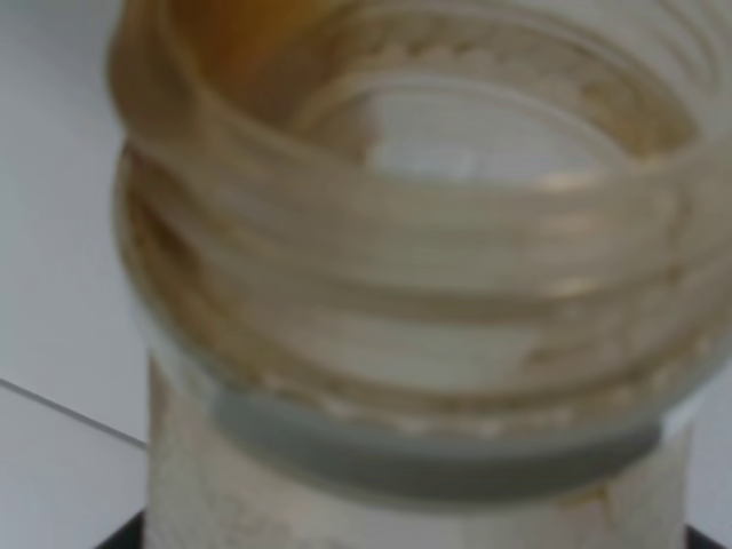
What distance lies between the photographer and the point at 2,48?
234mm

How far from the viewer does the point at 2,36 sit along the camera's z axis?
9.17 inches
